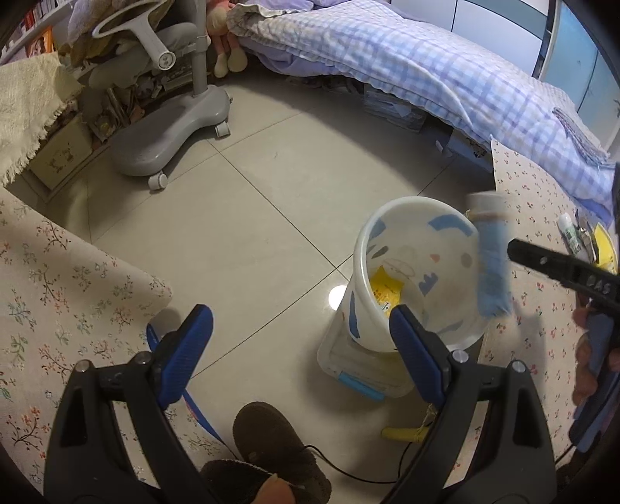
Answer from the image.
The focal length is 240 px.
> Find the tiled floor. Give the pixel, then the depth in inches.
(252, 232), 23.9 in
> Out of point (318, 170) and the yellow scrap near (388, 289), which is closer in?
The yellow scrap near (388, 289).
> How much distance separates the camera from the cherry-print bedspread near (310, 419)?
I don't see any cherry-print bedspread in this image.
